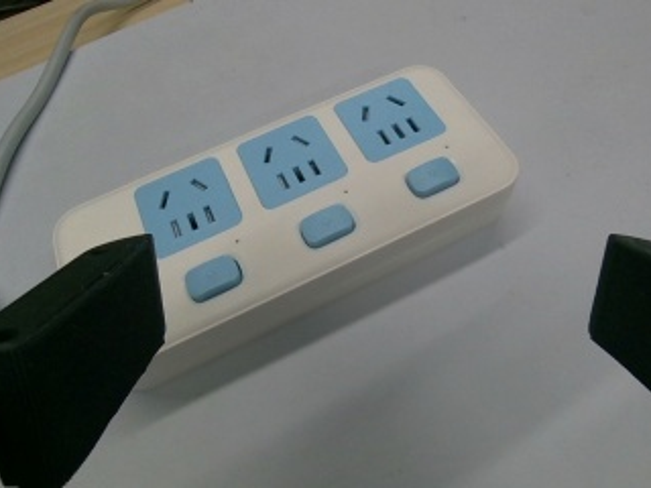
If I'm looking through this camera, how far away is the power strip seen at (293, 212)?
15.6 centimeters.
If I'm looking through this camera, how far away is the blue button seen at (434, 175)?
15.6 centimeters.
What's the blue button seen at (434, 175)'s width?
1.2 centimeters.
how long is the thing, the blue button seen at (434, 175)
1.8 centimeters.
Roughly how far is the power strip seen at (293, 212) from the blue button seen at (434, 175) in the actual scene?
5.1 centimeters.
